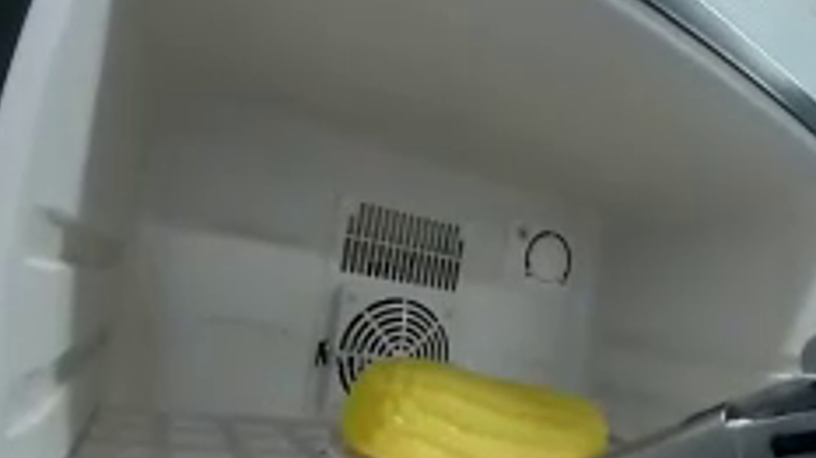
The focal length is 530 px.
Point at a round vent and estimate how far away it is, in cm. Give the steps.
Location: (383, 330)
Edges: (338, 350), (439, 320)
Apparent size = sqrt((439 - 338)**2 + (350 - 320)**2) = 105 px
True size ~ 7.0 cm
Depth = focal length * true size / apparent size = 530 * 7.0 / 105 = 35.3 cm
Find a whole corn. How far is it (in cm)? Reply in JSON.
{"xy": [446, 424], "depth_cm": 19.7}
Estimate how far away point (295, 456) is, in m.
0.235
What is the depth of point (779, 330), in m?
0.282
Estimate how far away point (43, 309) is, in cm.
11.7
